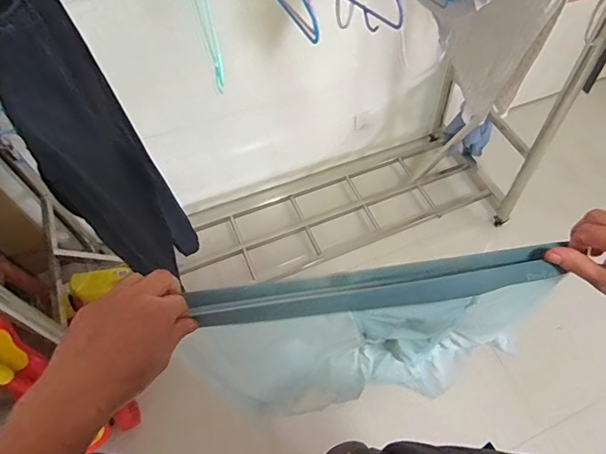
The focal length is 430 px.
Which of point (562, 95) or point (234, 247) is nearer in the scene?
point (562, 95)

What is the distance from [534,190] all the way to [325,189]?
0.843 meters

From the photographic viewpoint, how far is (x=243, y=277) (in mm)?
1638

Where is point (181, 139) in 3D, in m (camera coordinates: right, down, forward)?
(-0.407, -0.301, 1.542)

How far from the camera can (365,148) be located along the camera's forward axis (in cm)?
188.3

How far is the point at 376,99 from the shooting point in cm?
175.1

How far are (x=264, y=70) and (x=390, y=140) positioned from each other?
62.5 cm

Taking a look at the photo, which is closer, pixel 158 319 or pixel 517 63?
pixel 158 319

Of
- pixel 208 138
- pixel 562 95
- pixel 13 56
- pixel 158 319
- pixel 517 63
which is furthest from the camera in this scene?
pixel 208 138

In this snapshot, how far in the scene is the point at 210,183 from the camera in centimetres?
167.2

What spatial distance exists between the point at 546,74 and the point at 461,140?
402 mm

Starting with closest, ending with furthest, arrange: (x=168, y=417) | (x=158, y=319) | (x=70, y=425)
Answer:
(x=70, y=425) → (x=158, y=319) → (x=168, y=417)

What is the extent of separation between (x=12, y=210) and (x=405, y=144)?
4.746ft

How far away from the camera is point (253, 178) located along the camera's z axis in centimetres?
175.9

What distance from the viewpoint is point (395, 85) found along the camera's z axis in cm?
171.4

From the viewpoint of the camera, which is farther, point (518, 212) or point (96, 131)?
point (518, 212)

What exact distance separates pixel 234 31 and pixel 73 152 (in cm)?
101.6

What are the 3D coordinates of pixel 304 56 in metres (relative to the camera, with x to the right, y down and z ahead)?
(0.013, -0.610, 1.559)

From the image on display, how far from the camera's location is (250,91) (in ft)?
5.143

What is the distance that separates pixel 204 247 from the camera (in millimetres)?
1611

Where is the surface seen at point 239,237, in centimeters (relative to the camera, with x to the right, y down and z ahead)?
(-23.3, 4.1, 167.2)

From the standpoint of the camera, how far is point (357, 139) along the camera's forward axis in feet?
6.129

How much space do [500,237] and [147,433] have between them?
55.86 inches
